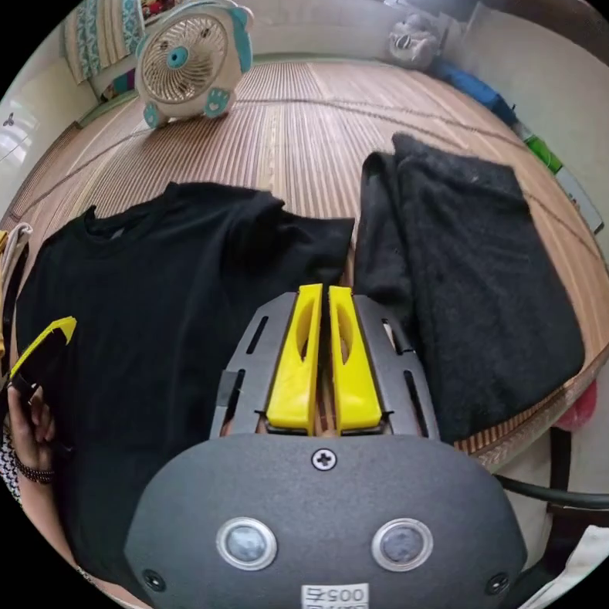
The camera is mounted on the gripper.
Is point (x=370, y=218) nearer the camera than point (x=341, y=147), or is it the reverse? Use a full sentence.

Of the two, point (x=370, y=218) and point (x=341, y=147), the one nearest the camera is point (x=370, y=218).

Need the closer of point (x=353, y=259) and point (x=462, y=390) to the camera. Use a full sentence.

Of point (x=353, y=259) and point (x=462, y=390), the one in front from the camera's view is point (x=462, y=390).

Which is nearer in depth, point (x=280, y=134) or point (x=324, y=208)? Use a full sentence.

Point (x=280, y=134) and point (x=324, y=208) differ in depth, and the closer of them is point (x=324, y=208).

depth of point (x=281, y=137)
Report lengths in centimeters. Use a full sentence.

Point (x=281, y=137) lies at roughly 39.5 cm from the camera.

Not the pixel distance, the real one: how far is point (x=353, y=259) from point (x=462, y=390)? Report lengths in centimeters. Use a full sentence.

The distance from point (x=353, y=259) to point (x=462, y=390) is 20.1 cm.

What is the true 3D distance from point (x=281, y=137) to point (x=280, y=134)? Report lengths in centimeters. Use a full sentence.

Point (x=281, y=137) and point (x=280, y=134) sit about 1.3 cm from each other.

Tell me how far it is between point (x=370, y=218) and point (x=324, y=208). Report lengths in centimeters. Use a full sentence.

In the real scene, point (x=370, y=218) and point (x=324, y=208) are separated by 7.7 cm, point to point.

